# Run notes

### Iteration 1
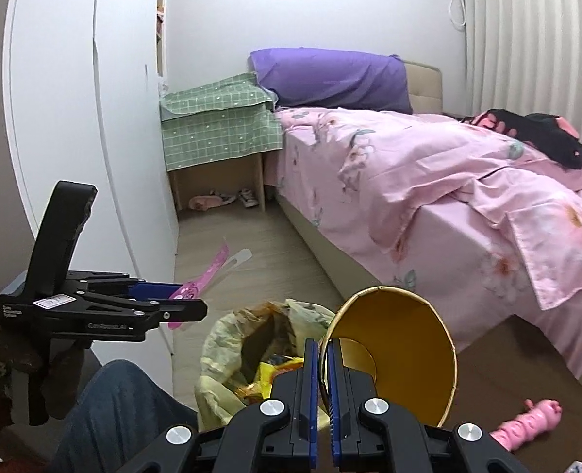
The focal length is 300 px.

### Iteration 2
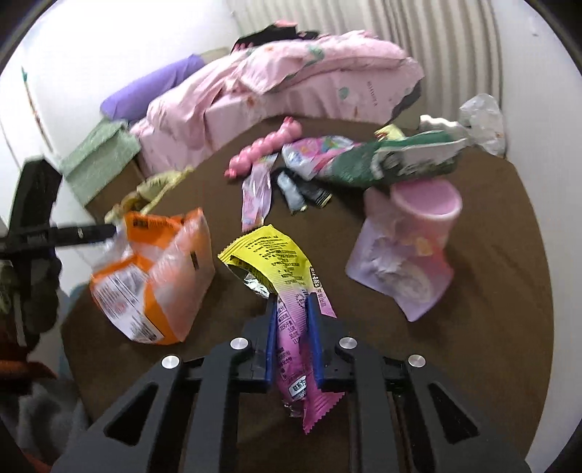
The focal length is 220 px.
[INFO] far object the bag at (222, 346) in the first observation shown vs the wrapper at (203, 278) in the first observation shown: The bag
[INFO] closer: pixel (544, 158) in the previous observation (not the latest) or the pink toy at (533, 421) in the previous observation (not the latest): The pink toy at (533, 421) in the previous observation (not the latest)
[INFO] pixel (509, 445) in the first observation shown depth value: 18.4 cm
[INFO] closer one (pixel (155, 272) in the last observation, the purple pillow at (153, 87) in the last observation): Pixel (155, 272) in the last observation
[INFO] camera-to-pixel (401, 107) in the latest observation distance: 83.3 cm
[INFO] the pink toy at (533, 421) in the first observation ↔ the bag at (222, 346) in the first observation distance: 40.4 cm
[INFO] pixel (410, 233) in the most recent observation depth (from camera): 12.7 cm
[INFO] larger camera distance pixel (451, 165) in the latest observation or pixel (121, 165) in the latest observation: Pixel (121, 165) in the latest observation
